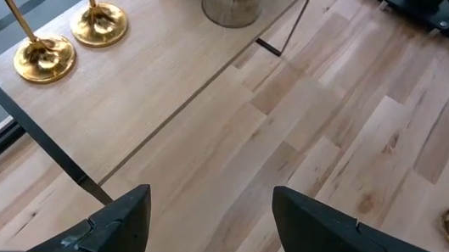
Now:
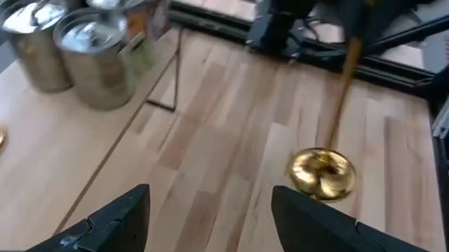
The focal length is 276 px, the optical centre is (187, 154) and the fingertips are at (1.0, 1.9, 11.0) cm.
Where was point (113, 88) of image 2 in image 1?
[243, 2]
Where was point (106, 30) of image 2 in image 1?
out of view
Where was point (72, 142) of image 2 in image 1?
[183, 53]
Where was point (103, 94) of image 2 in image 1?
[231, 4]
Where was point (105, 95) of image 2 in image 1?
[233, 6]
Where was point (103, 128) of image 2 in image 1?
[219, 45]
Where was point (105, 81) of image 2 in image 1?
out of view
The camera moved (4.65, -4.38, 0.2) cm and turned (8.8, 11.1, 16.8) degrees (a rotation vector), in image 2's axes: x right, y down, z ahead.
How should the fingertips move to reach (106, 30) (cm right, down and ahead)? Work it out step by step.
Same point in image 1: out of view, so can't triangulate
Depth by eye: about 29.5 cm
Right of the camera: about -8.8 cm
Down from the camera: about -13.5 cm
Offset = (right, down, depth) - fingertips = (-8.8, -13.5, 29.5) - (1.0, 1.9, 11.0) = (-9.8, -15.4, 18.5) cm
Would closing now pinch that exact spot? no
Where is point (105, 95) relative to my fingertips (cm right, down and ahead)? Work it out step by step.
Same point in image 1: (233, 6)
Lens distortion: small
With the camera's turn undone = (233, 6) rotated by (-8.8, -11.1, -16.8) degrees = (143, 57)
Shift in x = 143 - 105 = 38 px
Pixels from centre = 143 - 187 = -44 px
Depth = (focal length * move right - pixels from centre * move ahead) / shift = (276 * 4.65 - (-44) * 0.2) / 38 = (1283.4 - (-8.8)) / 38 = 1292.2 / 38 = 34.0 cm
Right of the camera = (x - centre x) * depth / focal length = (105 - 187) * 34.0 / 276 = -10.1 cm
Down from the camera = (y - centre y) * depth / focal length = (95 - 154) * 34.0 / 276 = -7.3 cm
Offset = (right, down, depth) - fingertips = (-10.1, -7.3, 34.0) - (1.0, 1.9, 11.0) = (-11.1, -9.2, 23.0) cm
Would closing now pinch that exact spot? no
